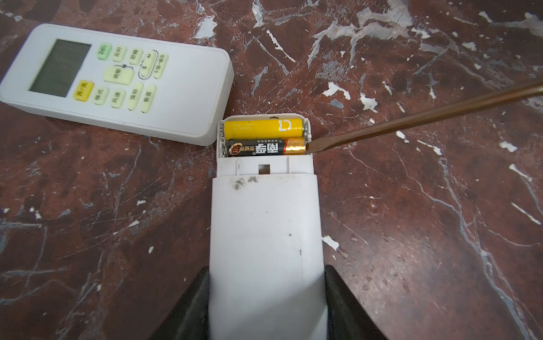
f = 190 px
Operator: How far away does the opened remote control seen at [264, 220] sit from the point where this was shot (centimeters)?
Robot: The depth is 8.7 centimeters.
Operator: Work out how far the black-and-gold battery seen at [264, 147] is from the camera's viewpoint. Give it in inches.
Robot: Close to 3.9 inches.
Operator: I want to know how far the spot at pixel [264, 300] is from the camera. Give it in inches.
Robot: That's 3.1 inches.
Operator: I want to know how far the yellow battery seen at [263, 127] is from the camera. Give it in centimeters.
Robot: Approximately 10.2 centimeters.
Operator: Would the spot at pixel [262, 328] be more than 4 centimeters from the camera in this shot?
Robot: Yes.
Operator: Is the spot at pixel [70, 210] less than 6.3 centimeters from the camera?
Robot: No.
